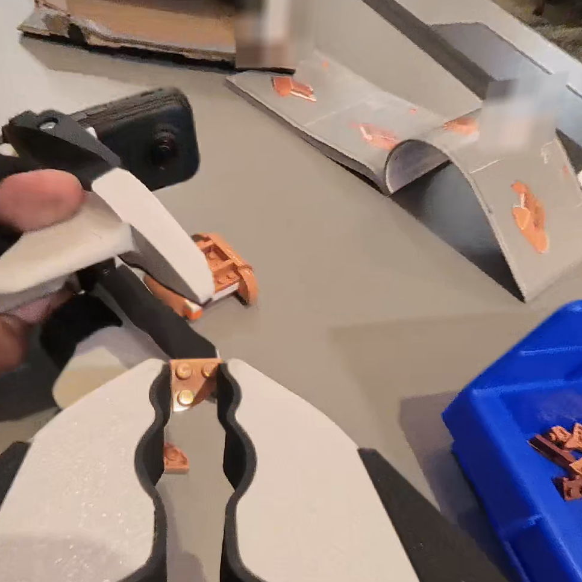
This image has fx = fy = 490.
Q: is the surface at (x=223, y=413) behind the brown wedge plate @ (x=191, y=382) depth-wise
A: Nope
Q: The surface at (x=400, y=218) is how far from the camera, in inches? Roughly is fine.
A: 17 inches
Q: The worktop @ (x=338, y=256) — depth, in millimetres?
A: 370 millimetres
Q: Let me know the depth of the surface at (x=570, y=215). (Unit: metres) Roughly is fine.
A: 0.45 metres
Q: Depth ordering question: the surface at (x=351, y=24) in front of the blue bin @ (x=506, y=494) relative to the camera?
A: Nope
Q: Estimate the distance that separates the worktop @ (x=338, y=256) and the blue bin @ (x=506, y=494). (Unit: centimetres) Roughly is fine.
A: 20 centimetres
